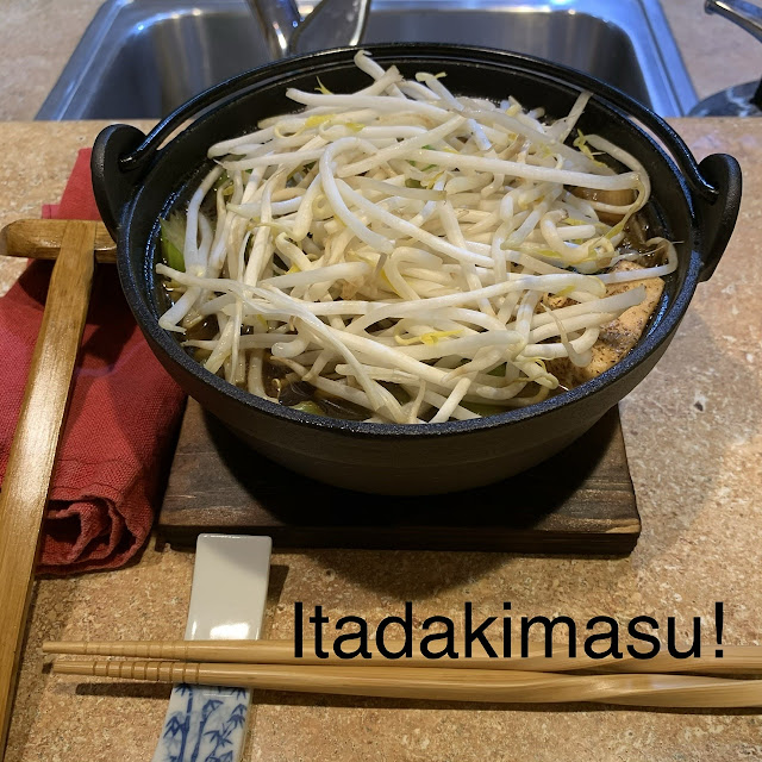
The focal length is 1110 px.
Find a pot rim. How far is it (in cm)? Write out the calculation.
Pixel: (428, 429)
Endpoints: (127, 300), (694, 219)
Size in the image = √((694 - 127)² + (300 - 219)²) = 573 px
Actual size ≈ 18.8 cm
Depth = focal length × actual size / size in the image = 1110 × 18.8 / 573 = 36.4 cm
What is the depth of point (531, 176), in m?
0.417
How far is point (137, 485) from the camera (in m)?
0.421
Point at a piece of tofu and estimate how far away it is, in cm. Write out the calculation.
Pixel: (613, 331)
Endpoints: (568, 387), (656, 278)
Size in the image = √((656 - 568)² + (387 - 278)²) = 140 px
Actual size ≈ 5.1 cm
Depth = focal length × actual size / size in the image = 1110 × 5.1 / 140 = 40.4 cm
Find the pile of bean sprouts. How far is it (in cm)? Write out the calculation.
Pixel: (406, 248)
Endpoints: (160, 266), (670, 244)
Size in the image = √((670 - 160)² + (266 - 244)²) = 510 px
Actual size ≈ 18.7 cm
Depth = focal length × actual size / size in the image = 1110 × 18.7 / 510 = 40.7 cm
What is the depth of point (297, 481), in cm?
42.5
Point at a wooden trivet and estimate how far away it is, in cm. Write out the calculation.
Pixel: (382, 522)
Endpoints: (164, 497), (636, 507)
Size in the image = √((636 - 164)² + (507 - 497)²) = 472 px
Actual size ≈ 17.8 cm
Depth = focal length × actual size / size in the image = 1110 × 17.8 / 472 = 41.9 cm
